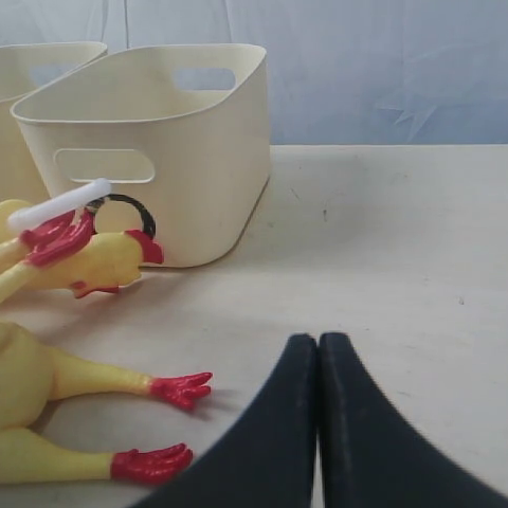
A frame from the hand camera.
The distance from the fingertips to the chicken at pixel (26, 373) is 26 centimeters.
